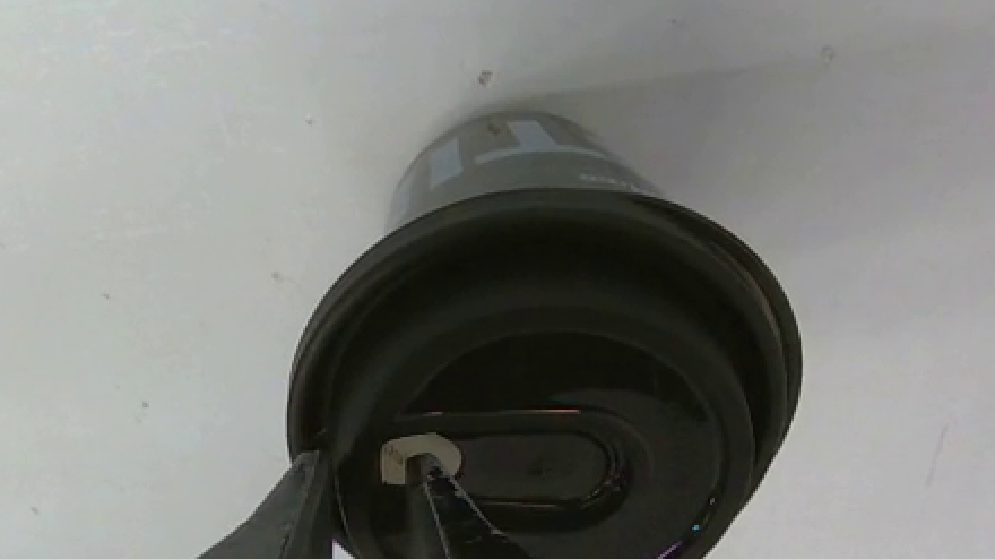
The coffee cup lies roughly 3.6 centimeters from the fingertips.
